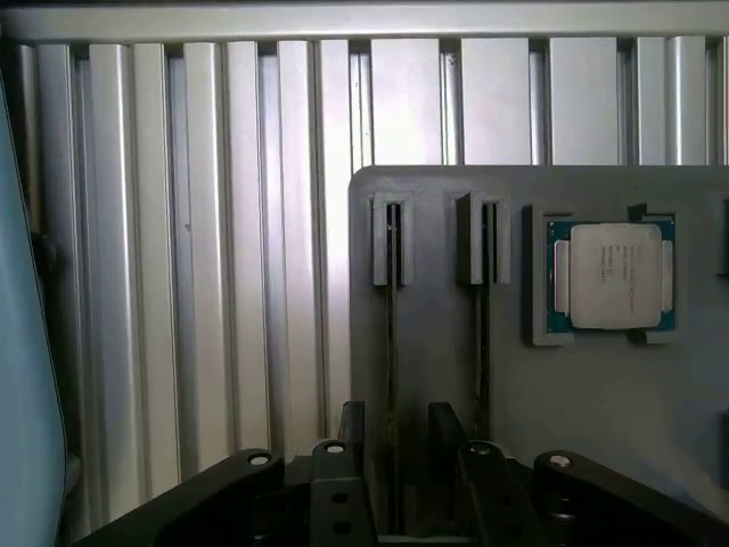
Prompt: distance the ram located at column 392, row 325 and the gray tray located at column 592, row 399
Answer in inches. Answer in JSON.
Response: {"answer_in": 3.7}

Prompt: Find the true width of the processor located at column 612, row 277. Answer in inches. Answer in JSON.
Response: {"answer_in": 2.0}

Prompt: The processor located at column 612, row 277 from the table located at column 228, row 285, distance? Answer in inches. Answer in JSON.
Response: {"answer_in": 6.2}

